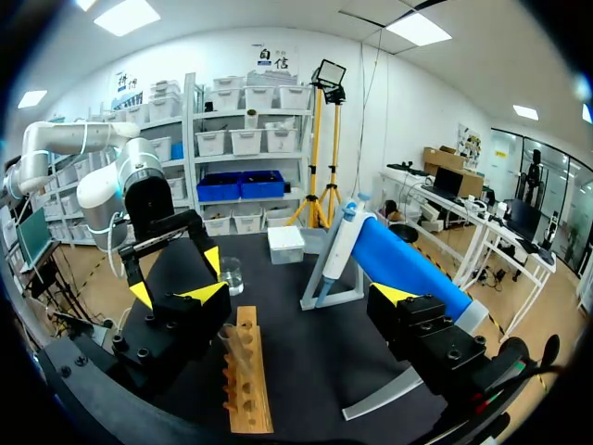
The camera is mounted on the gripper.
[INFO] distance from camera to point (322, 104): 6.8 feet
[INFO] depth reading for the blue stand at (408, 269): 0.6 feet
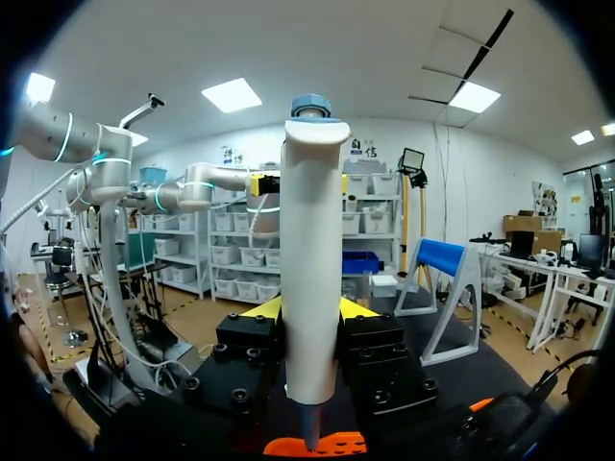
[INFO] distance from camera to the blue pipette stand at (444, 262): 1.3 feet
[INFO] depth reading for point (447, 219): 7.9 feet
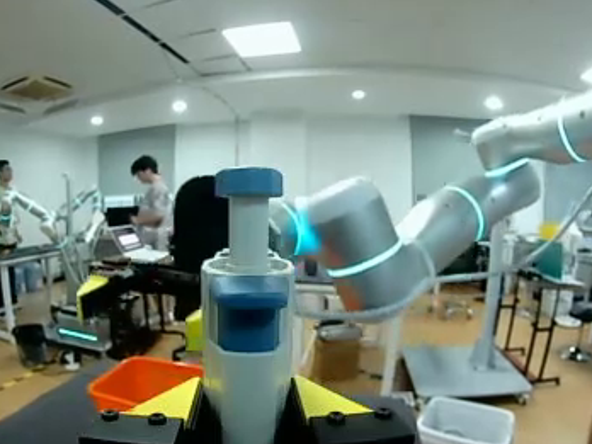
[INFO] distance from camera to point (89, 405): 1.7 feet
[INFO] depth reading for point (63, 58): 8.7 feet
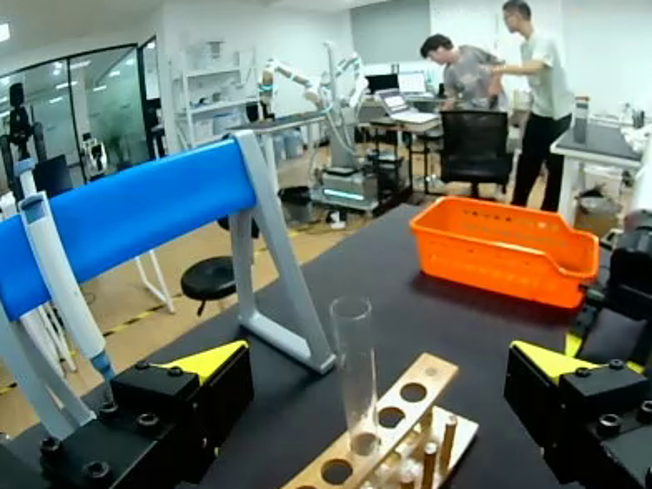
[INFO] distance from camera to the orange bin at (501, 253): 1.5 feet
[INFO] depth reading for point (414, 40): 16.5 feet
